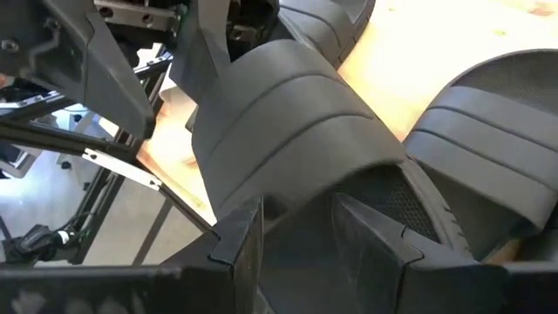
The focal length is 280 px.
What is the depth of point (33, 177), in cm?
247.2
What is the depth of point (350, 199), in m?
0.098
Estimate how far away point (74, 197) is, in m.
2.112
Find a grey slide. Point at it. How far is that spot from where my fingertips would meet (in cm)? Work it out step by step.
Where the fingertips would meet: at (303, 203), depth ≈ 10.9 cm
Grey slide: at (481, 140), depth ≈ 17.2 cm
Forward = object depth − fingertip depth = 17.2 − 10.9 = 6.3 cm
Right of the fingertips ≈ 11.6 cm
Down from the fingertips ≈ -2.7 cm
Straight-line distance = √(forward² + right² + down²) = √(6.3² + 11.6² + (-2.7)²) = 13.5 cm
